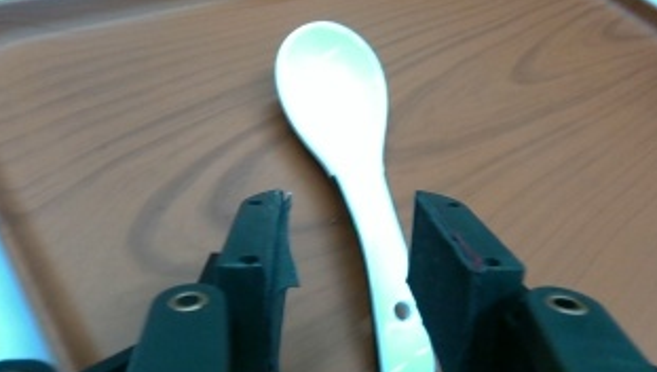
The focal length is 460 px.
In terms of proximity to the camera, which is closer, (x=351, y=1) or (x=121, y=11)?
(x=121, y=11)

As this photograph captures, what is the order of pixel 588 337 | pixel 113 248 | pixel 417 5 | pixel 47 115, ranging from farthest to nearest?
pixel 417 5, pixel 47 115, pixel 113 248, pixel 588 337

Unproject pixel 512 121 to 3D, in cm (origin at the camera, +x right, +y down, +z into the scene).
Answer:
(8.5, -3.0, 22.0)

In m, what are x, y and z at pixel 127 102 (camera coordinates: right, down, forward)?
(-0.075, -0.031, 0.168)

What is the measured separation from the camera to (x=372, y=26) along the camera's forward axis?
0.24 m

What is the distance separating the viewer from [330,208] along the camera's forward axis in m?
0.16

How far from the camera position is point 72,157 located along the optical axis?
148mm

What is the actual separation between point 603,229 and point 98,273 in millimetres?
188

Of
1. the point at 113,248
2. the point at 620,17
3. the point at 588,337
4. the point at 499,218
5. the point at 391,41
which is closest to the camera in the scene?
the point at 588,337

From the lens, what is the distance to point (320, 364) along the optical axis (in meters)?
0.13

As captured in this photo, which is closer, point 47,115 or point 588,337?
point 588,337

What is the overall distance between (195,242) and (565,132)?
181 millimetres

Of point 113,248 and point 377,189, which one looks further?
point 377,189

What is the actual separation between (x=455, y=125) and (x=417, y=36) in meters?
0.06

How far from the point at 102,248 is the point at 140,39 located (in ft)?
0.33

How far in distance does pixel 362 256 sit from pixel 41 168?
4.24 inches

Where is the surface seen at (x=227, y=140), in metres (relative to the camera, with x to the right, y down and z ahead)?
(-0.038, -0.017, 0.169)

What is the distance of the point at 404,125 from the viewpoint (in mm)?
199

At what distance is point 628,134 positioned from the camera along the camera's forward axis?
237 mm

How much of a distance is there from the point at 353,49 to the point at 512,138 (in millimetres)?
83

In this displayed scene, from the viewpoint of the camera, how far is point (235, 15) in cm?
21.8

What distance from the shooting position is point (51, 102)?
0.522 ft

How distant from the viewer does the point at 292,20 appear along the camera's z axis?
22.7cm
